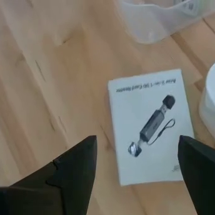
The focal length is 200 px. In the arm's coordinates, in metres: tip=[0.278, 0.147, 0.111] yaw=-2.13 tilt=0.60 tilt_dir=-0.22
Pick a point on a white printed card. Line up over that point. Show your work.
White printed card: pixel (149, 127)
Spot straight below the gripper: (155, 151)
Error right in the image ≈ -0.005 m
Error up in the image ≈ 0.025 m
Image right, in the arm's axes = (cos(yaw), sin(yaw)) = (cos(-2.13), sin(-2.13)) = (-0.531, -0.848)
Image up, in the arm's axes = (-sin(yaw), cos(yaw)) = (0.848, -0.531)
Move = error right × image right + error up × image up = -0.005 × (-0.531, -0.848) + 0.025 × (0.848, -0.531) = (0.024, -0.009) m
Goal = tip + move = (0.278, 0.147) + (0.024, -0.009) = (0.302, 0.138) m
Distance to move = √(0.024² + (-0.009)²) = 0.026 m
Lined up before the move (within 0.02 m)? 0.026 ≥ 0.02, so no
